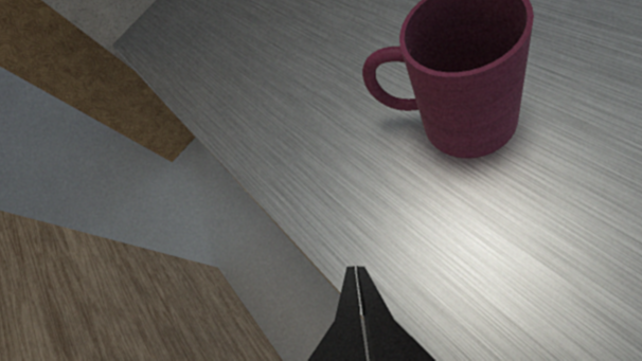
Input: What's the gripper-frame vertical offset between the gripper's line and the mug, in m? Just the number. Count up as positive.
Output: 0.117
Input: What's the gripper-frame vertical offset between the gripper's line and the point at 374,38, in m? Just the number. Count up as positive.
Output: 0.136
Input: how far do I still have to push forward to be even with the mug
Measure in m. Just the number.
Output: 0.118
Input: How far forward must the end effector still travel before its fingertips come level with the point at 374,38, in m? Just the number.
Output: 0.229
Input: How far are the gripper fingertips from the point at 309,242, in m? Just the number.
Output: 0.132
